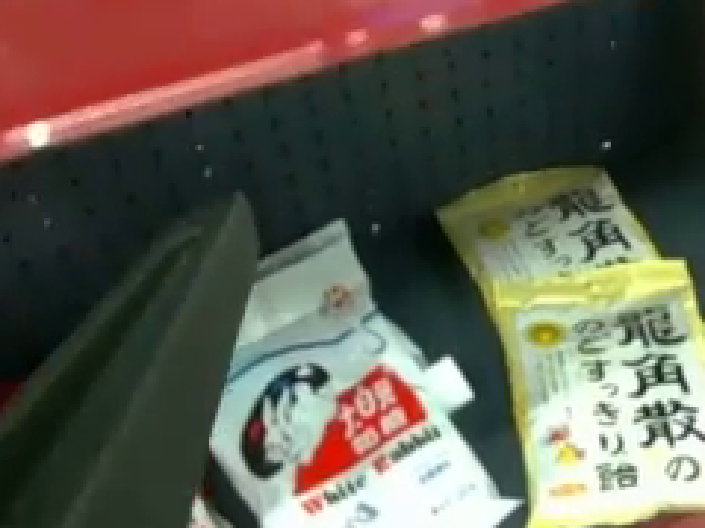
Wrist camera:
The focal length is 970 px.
the surface at x=320, y=154 camera depth: 674 mm.
the surface at x=311, y=42 z distance from camera: 240 mm.
estimated 3D distance, the surface at x=405, y=75 to the surface at x=311, y=42: 422 mm.
the surface at x=1, y=331 depth from viewpoint: 687 mm.
the surface at x=269, y=193 distance from viewpoint: 684 mm.
the surface at x=1, y=4–the surface at x=269, y=193 distance: 457 mm.
distance from the surface at x=1, y=331 to the surface at x=547, y=523: 378 mm.
the surface at x=1, y=4 depth from viewpoint: 227 mm.
